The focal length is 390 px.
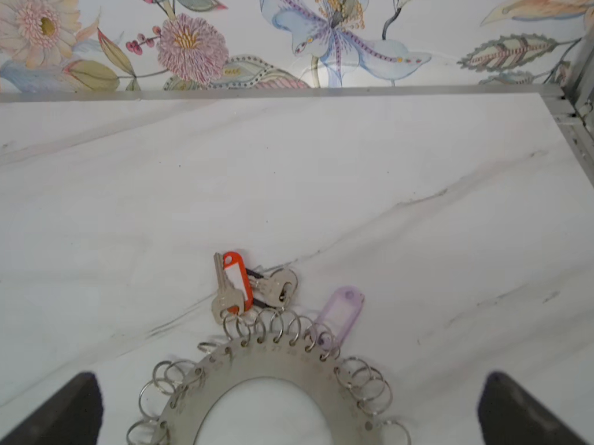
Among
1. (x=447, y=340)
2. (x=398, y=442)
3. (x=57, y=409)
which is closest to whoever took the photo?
(x=57, y=409)

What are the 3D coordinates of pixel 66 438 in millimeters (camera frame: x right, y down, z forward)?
(-48, 42, 86)

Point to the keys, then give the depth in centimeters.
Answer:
[224,303], 30.4 centimeters

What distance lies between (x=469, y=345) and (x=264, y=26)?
375 mm

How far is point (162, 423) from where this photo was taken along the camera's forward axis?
0.857 ft

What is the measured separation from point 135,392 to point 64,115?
340 millimetres

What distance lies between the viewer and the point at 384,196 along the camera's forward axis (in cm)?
35.7

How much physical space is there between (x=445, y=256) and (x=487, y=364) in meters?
0.078

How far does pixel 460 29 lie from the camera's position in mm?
431

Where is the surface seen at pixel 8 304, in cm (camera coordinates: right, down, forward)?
(-23.1, 6.0, 31.6)

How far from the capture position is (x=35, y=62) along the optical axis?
19.34 inches

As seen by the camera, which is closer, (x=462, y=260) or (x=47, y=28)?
(x=462, y=260)

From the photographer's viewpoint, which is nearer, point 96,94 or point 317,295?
point 317,295

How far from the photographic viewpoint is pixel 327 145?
15.69 inches

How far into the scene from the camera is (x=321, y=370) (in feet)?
0.896

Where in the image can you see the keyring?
(351, 437)

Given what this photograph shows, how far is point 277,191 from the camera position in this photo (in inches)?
14.50

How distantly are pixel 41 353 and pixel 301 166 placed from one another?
0.832ft

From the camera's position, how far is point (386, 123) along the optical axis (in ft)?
1.358
